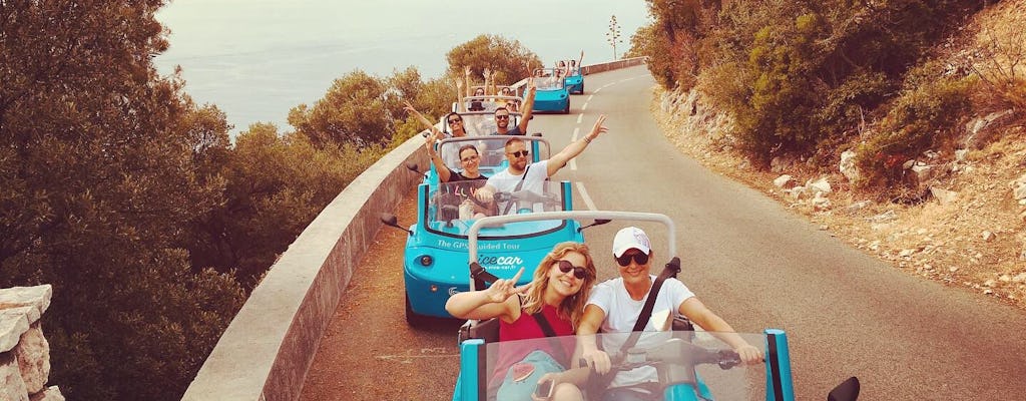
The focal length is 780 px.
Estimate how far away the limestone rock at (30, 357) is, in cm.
363.3
